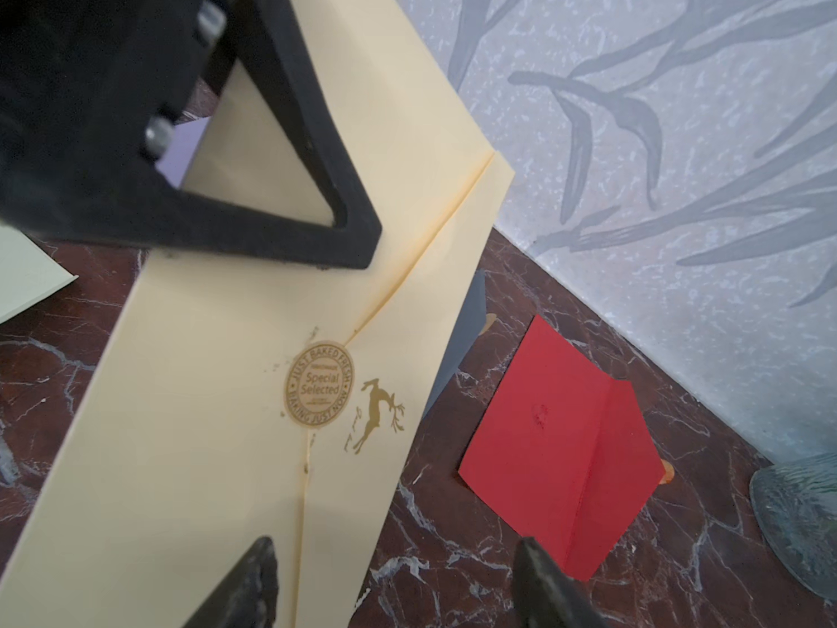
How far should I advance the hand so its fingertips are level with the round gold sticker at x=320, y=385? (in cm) 3.4
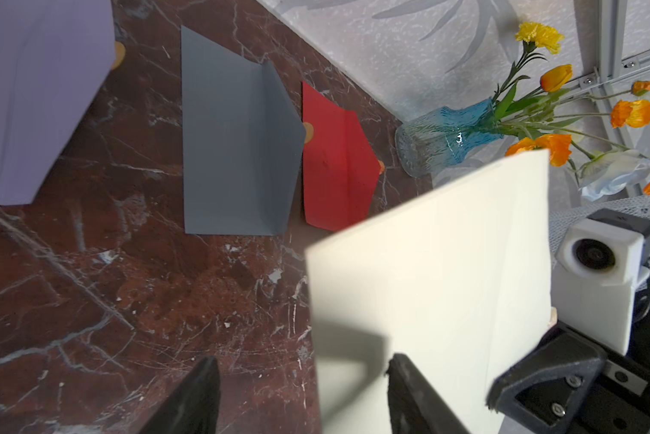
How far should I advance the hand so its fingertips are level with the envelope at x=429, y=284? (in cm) 2.0
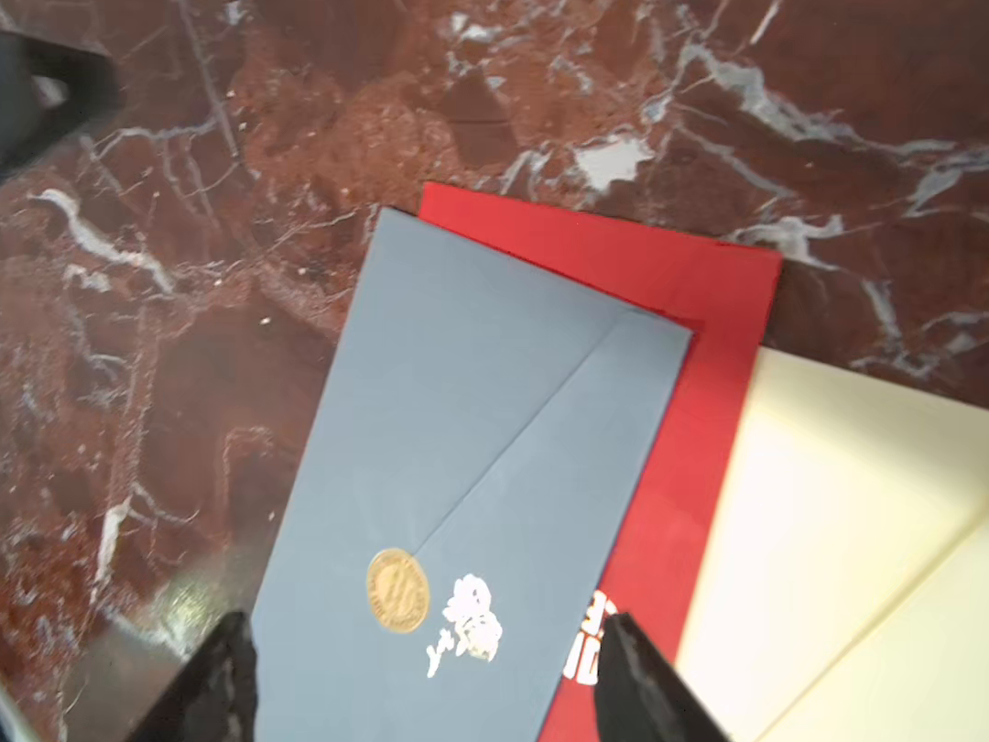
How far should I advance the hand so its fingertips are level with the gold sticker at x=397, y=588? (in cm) 8.3
